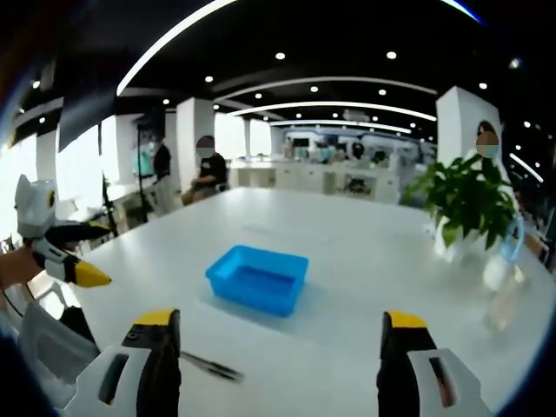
Give me the range from the camera to the table at pixel (347,261). Reply in plain English.
1.4 ft from the camera.
From the camera's point of view, which is nearer: the point at (259,75) or the blue container at pixel (257,276)? Reply in plain English.
The blue container at pixel (257,276), I think.
Calculate the distance from the table at pixel (347,261) to the point at (327,93). Reply in plain English.
Straight line: 14.1 ft.
